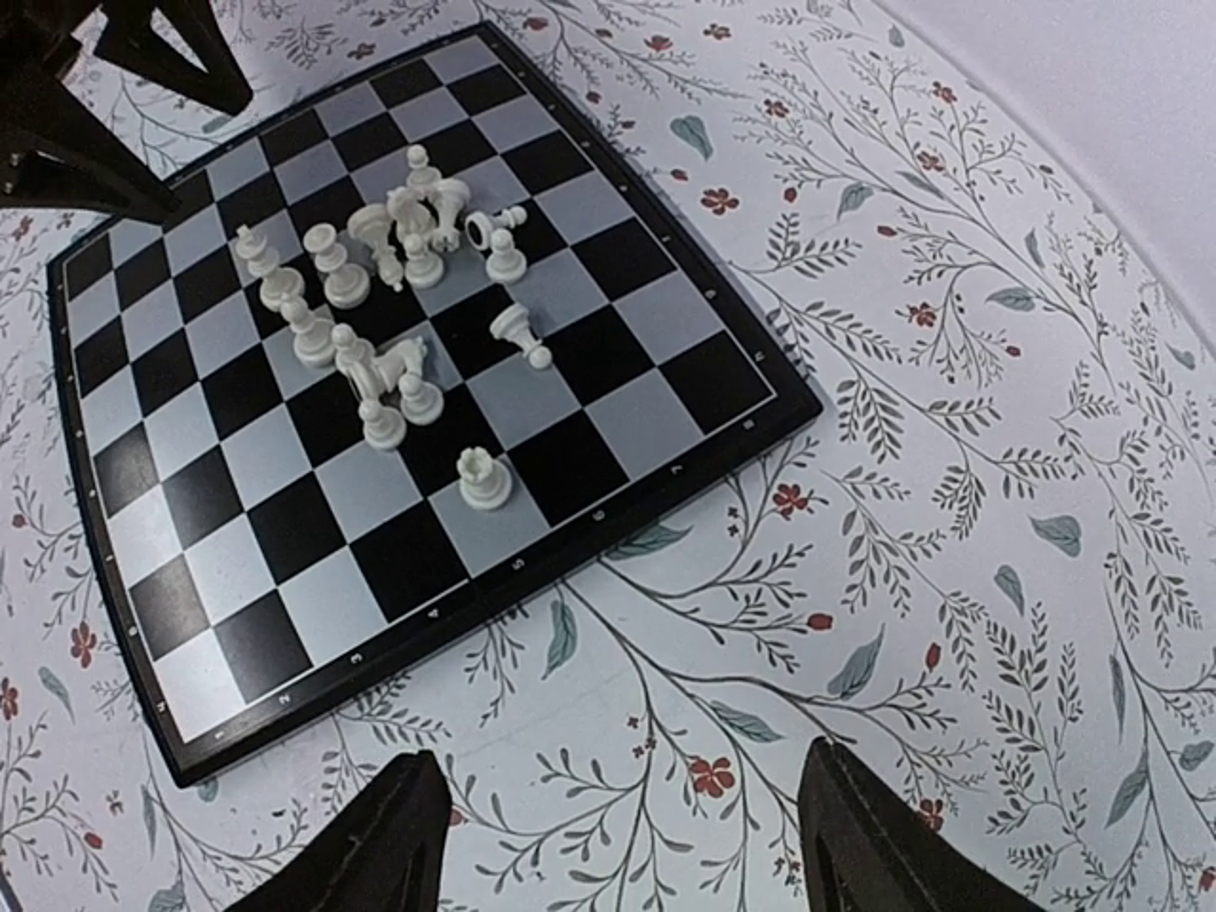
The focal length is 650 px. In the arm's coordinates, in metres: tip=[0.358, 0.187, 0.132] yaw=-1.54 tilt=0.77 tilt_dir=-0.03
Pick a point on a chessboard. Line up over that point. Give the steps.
Chessboard: at (285, 561)
Spot straight below the gripper: (601, 721)
Gap right in the image ≈ -0.111 m
Gap up in the image ≈ 0.053 m
Image right, in the arm's axes = (cos(yaw), sin(yaw)) = (cos(-1.54), sin(-1.54)) = (0.031, -1.000)
Image up, in the arm's axes = (-sin(yaw), cos(yaw)) = (1.000, 0.031)
Move = gap right × image right + gap up × image up = -0.111 × (0.031, -1.000) + 0.053 × (1.000, 0.031) = (0.050, 0.113) m
Goal = tip + move = (0.358, 0.187) + (0.050, 0.113) = (0.408, 0.300) m
Length of the move = √(0.050² + 0.113²) = 0.124 m
Lined up before the move (within 0.02 m)? 0.124 ≥ 0.02, so no
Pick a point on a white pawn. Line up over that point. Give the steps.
White pawn: at (504, 265)
Spot straight below the gripper: (601, 721)
Gap right in the image ≈ -0.035 m
Gap up in the image ≈ 0.166 m
Image right, in the arm's axes = (cos(yaw), sin(yaw)) = (cos(-1.54), sin(-1.54)) = (0.031, -1.000)
Image up, in the arm's axes = (-sin(yaw), cos(yaw)) = (1.000, 0.031)
Move = gap right × image right + gap up × image up = -0.035 × (0.031, -1.000) + 0.166 × (1.000, 0.031) = (0.165, 0.040) m
Goal = tip + move = (0.358, 0.187) + (0.165, 0.040) = (0.523, 0.227) m
Length of the move = √(0.165² + 0.040²) = 0.170 m
Lined up before the move (within 0.02 m)? 0.170 ≥ 0.02, so no
